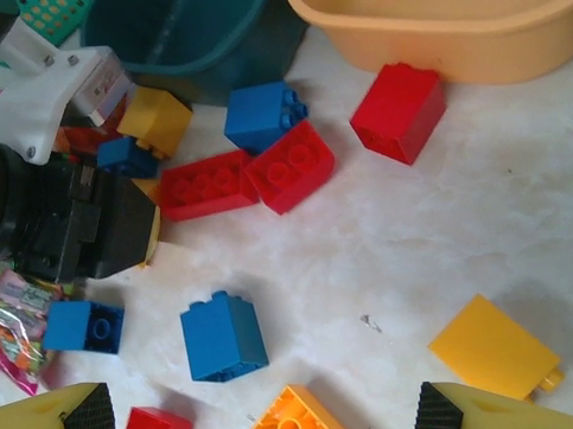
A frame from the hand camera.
Aligning the claw with the orange container at [470, 11] in the end effector's frame takes 120 mm to the right and 70 mm up.
The blue brick at [80, 326] has a depth from the camera of 298 mm.
Relative to the end effector, the blue brick at [80, 326] falls on the left.
To bring the tool in line with the blue lego at [220, 326], nudge it left.
The blue lego at [220, 326] lies ahead of the gripper tips, along the gripper axis, by 133 mm.
